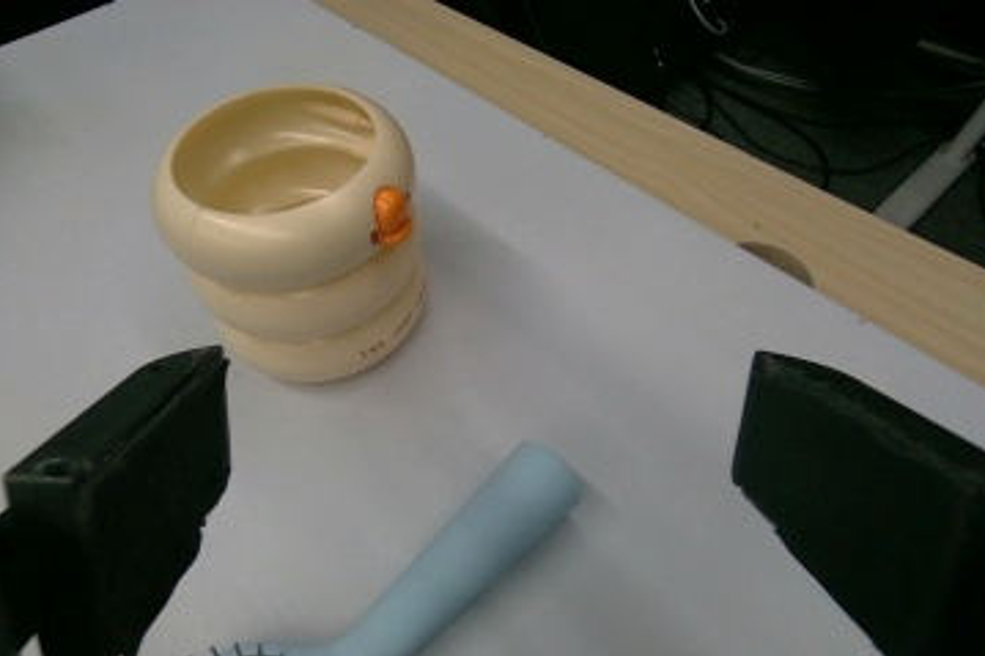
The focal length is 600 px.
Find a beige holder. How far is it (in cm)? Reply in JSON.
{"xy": [275, 251], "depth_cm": 20.7}
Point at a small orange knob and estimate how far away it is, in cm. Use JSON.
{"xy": [390, 198], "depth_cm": 21.3}
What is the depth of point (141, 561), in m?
0.067
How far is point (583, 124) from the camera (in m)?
0.407
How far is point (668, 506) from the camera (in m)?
0.232
